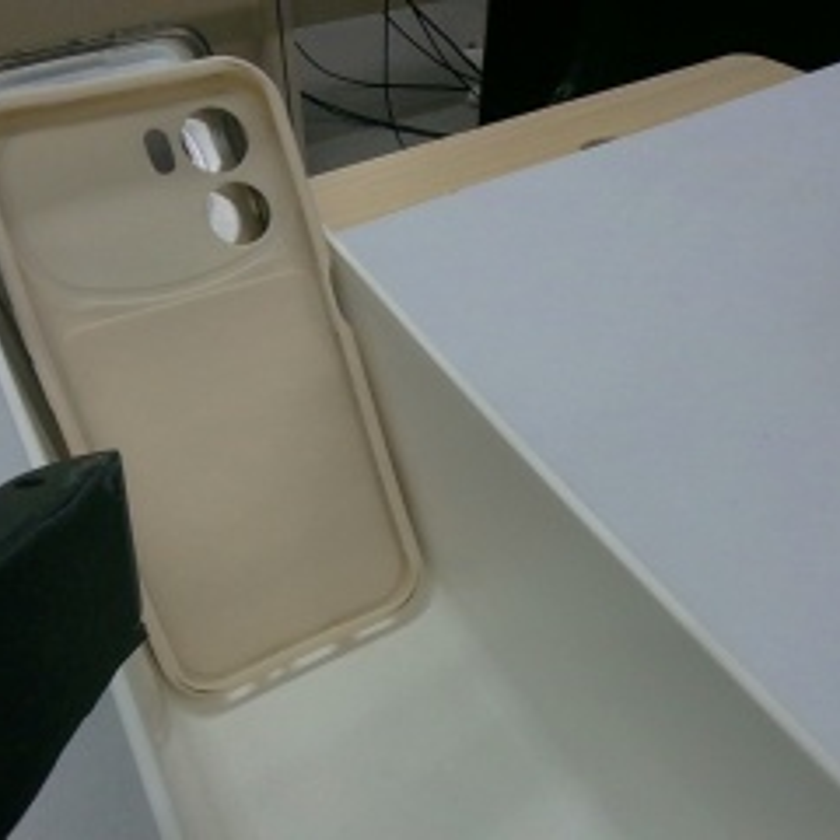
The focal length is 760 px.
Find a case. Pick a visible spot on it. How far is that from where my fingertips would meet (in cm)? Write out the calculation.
Where the fingertips would meet: pixel (508, 470), depth ≈ 11.4 cm
Case: pixel (201, 369), depth ≈ 21.5 cm
Forward = object depth - fingertip depth = 21.5 - 11.4 = 10.1 cm
Right of the fingertips ≈ -7.8 cm
Down from the fingertips ≈ -2.2 cm
Total distance = √(forward² + right² + down²) = √(10.1² + (-7.8)² + (-2.2)²) = 12.9 cm
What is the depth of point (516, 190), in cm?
44.4
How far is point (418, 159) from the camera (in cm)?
51.1
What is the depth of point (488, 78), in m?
1.550
